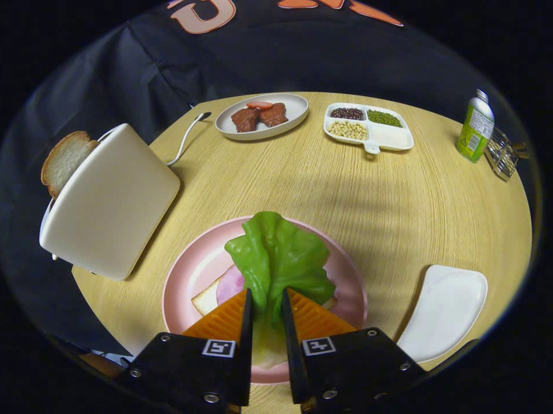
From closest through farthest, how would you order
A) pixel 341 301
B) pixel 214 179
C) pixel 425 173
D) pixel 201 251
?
1. pixel 341 301
2. pixel 201 251
3. pixel 425 173
4. pixel 214 179

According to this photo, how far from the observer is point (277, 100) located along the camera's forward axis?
41.0 cm

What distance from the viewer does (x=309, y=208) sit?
231 mm

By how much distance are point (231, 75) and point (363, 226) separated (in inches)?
33.29

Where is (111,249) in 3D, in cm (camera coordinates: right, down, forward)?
(-22.1, 6.3, 17.6)

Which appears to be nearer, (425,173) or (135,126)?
(425,173)

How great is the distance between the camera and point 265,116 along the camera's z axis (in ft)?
1.170

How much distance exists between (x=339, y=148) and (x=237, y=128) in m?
0.208

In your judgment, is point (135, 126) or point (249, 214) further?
point (135, 126)

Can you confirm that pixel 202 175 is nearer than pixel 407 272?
No

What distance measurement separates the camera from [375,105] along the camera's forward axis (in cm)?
35.6

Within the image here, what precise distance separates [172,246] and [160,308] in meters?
0.107

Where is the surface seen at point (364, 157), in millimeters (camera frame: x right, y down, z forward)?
(136, -89, 261)

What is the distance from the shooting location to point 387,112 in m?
0.305

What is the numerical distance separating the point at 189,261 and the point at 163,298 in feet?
0.192

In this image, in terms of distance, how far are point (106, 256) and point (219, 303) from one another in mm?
177

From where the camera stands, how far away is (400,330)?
4.69 inches

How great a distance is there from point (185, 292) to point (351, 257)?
0.619 feet

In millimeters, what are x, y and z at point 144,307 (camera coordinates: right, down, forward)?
(-189, 165, 185)

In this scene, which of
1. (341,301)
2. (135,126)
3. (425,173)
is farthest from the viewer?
(135,126)

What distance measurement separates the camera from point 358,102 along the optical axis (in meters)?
0.371

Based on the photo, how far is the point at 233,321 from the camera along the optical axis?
0.290 feet

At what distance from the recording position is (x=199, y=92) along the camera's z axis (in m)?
0.746
